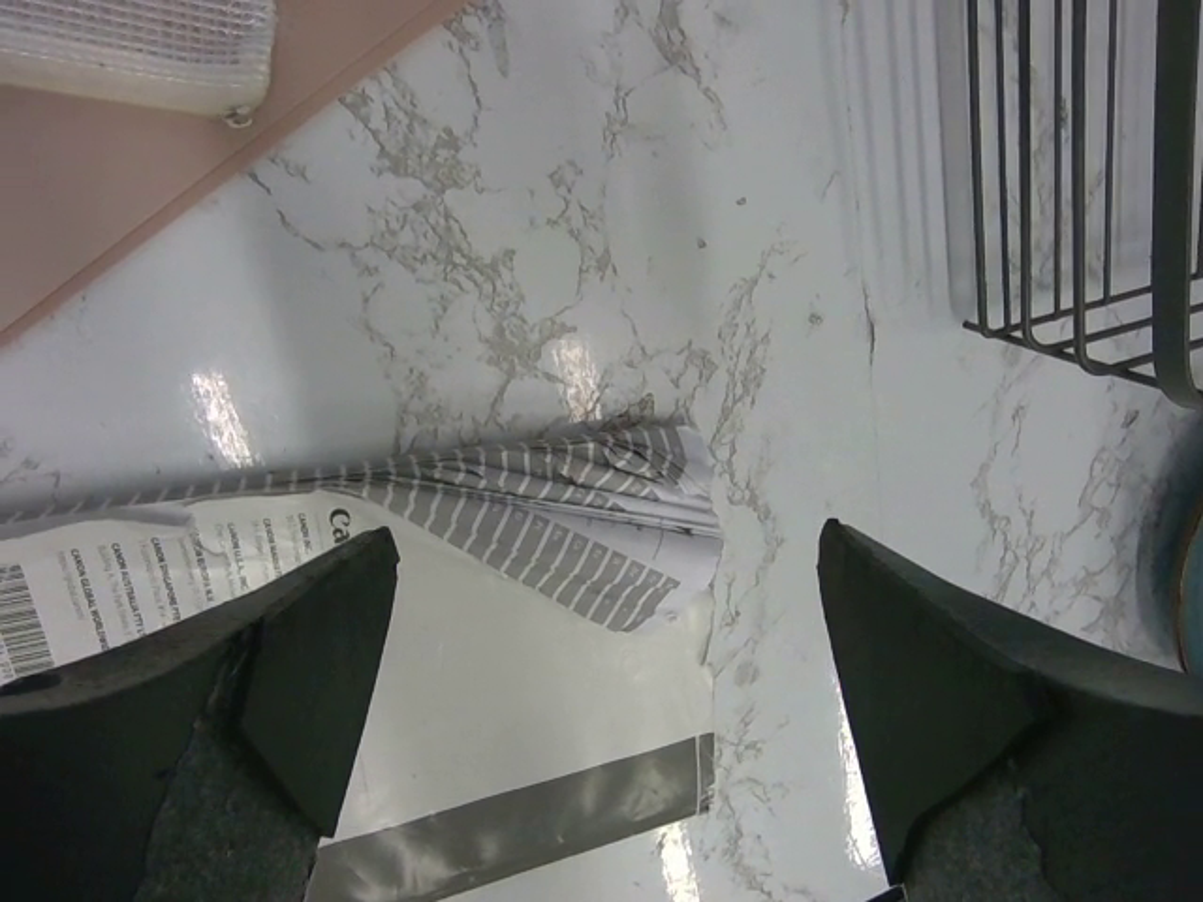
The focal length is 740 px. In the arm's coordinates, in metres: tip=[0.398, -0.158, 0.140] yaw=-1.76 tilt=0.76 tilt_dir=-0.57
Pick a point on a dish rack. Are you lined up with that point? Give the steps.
Dish rack: at (1175, 186)
Going straight down, the gripper lands at: (498, 450)
Offset right in the picture ≈ 0.168 m
Offset up in the picture ≈ 0.079 m
Picture right, in the arm's axes = (cos(yaw), sin(yaw)) = (cos(-1.76), sin(-1.76)) = (-0.188, -0.982)
Picture up, in the arm's axes = (-sin(yaw), cos(yaw)) = (0.982, -0.188)
Move = offset right × picture right + offset up × picture up = 0.168 × (-0.188, -0.982) + 0.079 × (0.982, -0.188) = (0.046, -0.180) m
Target = tip + move = (0.398, -0.158) + (0.046, -0.180) = (0.444, -0.338) m
Distance to move = √(0.046² + (-0.180)²) = 0.186 m
Lined up (within 0.02 m)? 0.186 ≥ 0.02, so no
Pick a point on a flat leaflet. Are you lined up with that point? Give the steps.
Flat leaflet: at (546, 527)
Going straight down, the gripper lands at: (498, 450)
Offset right in the picture ≈ 0.013 m
Offset up in the picture ≈ -0.025 m
Picture right, in the arm's axes = (cos(yaw), sin(yaw)) = (cos(-1.76), sin(-1.76)) = (-0.188, -0.982)
Picture up, in the arm's axes = (-sin(yaw), cos(yaw)) = (0.982, -0.188)
Move = offset right × picture right + offset up × picture up = 0.013 × (-0.188, -0.982) + (-0.025) × (0.982, -0.188) = (-0.027, -0.008) m
Target = tip + move = (0.398, -0.158) + (-0.027, -0.008) = (0.371, -0.166) m
Distance to move = √((-0.027)² + (-0.008)²) = 0.028 m
Lined up (within 0.02 m)? 0.028 ≥ 0.02, so no
